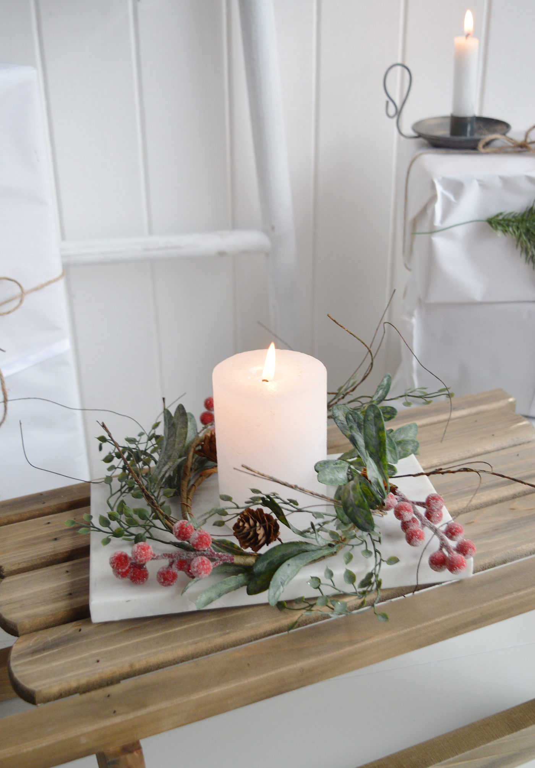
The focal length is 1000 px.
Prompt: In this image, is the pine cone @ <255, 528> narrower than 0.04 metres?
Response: yes

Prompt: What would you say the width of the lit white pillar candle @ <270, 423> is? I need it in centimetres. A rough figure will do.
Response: Looks like 7 centimetres.

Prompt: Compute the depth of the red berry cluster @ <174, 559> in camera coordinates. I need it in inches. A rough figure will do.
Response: That's 26 inches.

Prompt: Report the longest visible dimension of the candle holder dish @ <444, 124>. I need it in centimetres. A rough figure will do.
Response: 12 centimetres end to end.

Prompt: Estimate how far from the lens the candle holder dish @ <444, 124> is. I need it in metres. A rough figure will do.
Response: I'd say 1.06 metres.

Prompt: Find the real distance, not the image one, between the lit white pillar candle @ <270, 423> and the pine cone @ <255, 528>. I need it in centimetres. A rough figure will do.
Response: Somewhere around 7 centimetres.

